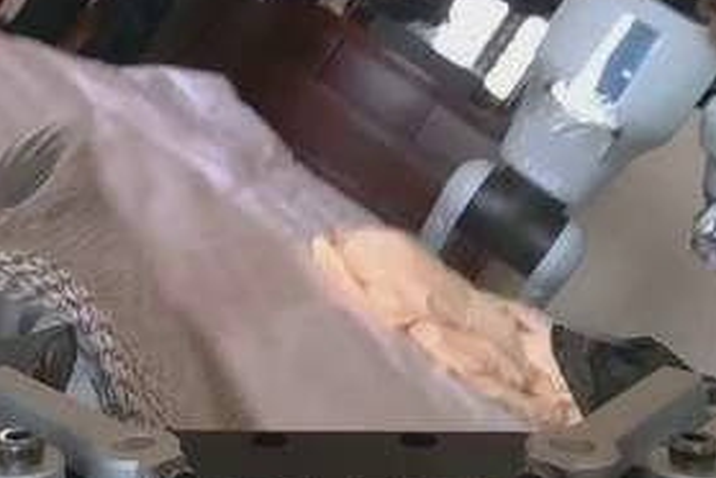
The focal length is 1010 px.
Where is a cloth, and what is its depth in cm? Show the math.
Position in the image: (491, 343)
Endpoints: (431, 353), (473, 285)
Apparent span = √((473 − 431)² + (353 − 285)²) = 80 px
True span ≈ 9.0 cm
Depth = focal length × true span ÷ apparent span = 1010 × 9.0 ÷ 80 = 113.6 cm
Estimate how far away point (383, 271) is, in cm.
109.3
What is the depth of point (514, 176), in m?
1.810
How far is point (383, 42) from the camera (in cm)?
326.4
